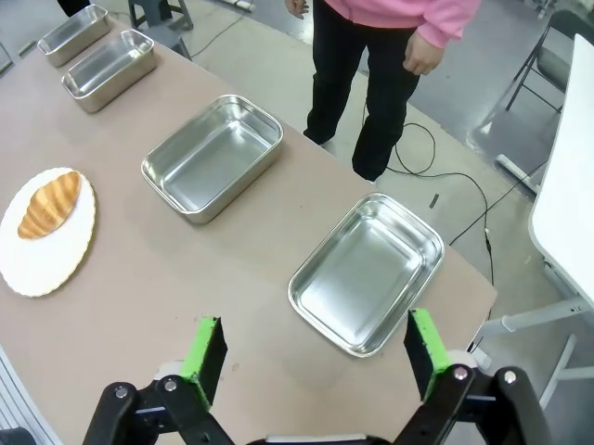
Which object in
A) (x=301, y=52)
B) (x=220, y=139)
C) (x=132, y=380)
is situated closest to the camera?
(x=132, y=380)

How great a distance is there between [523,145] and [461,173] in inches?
23.79

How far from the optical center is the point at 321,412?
366 mm

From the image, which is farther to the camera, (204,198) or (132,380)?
(204,198)

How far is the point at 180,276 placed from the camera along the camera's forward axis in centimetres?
42.3

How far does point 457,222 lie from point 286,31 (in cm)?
165.2

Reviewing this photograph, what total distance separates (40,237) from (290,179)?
0.42 m

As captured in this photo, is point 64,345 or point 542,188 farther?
point 542,188

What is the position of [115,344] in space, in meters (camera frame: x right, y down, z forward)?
(-0.244, 0.155, 0.383)

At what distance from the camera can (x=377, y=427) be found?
1.177 feet

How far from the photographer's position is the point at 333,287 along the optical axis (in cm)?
42.6

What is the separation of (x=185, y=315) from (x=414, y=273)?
307 millimetres

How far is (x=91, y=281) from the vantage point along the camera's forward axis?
0.41m

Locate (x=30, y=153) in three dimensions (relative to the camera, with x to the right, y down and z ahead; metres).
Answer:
(-0.528, -0.149, 0.496)

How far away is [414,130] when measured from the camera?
1.68m

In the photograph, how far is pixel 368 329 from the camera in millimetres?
404

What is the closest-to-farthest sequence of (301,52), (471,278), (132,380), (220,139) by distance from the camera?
(132,380)
(471,278)
(220,139)
(301,52)

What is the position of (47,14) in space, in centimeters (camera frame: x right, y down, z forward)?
(-250.3, -215.3, 212.6)

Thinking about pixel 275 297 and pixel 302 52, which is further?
pixel 302 52

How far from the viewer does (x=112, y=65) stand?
0.58m

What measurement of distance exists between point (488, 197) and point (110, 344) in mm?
1720

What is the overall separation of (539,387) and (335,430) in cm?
144.0

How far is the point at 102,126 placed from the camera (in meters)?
0.52
